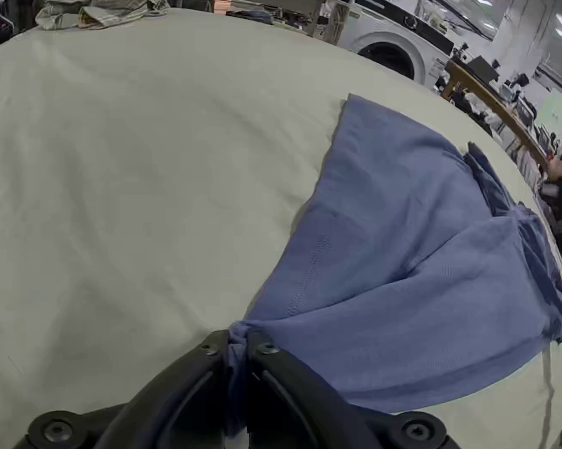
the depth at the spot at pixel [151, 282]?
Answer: Approx. 108 mm
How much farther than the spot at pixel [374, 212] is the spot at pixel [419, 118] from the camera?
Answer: Approx. 239 mm
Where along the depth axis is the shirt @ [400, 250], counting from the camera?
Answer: Approx. 167 mm
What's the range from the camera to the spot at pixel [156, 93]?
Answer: Approx. 196 mm
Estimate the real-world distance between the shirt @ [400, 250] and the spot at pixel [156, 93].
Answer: Approx. 254 mm
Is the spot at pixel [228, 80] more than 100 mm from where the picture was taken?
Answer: Yes
